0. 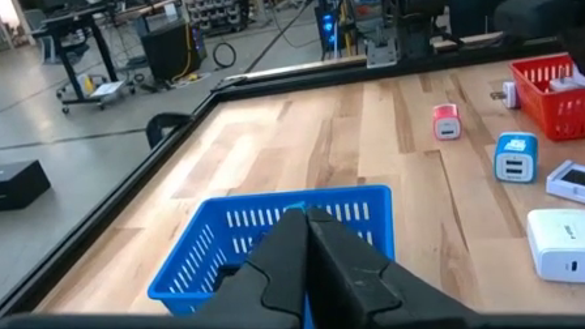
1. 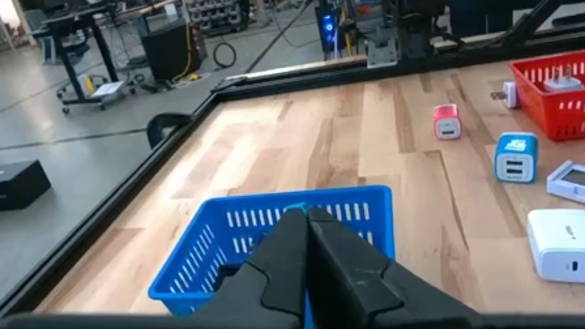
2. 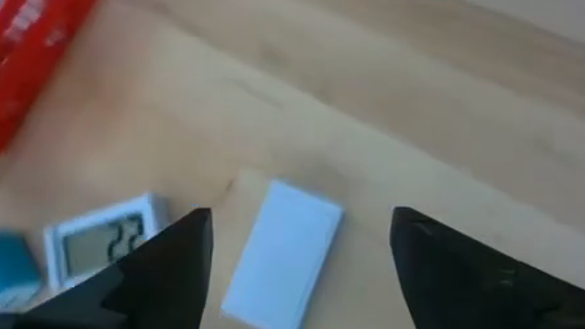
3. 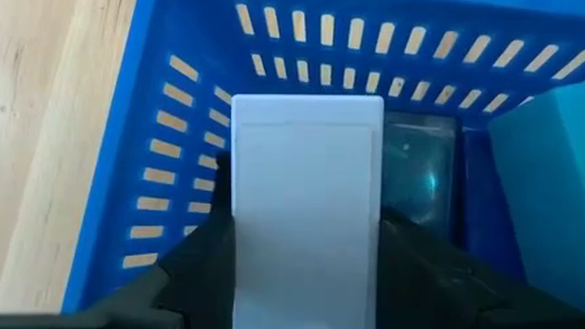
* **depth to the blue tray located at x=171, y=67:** 101 mm
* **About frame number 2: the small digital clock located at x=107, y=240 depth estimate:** 204 mm
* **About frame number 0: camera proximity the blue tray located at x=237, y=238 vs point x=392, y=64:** the blue tray located at x=237, y=238
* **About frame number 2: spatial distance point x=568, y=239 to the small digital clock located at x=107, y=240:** 207 mm
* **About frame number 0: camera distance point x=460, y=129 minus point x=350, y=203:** 170 mm
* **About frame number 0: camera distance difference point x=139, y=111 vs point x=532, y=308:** 3421 mm
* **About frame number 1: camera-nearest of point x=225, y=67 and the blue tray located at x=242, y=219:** the blue tray located at x=242, y=219
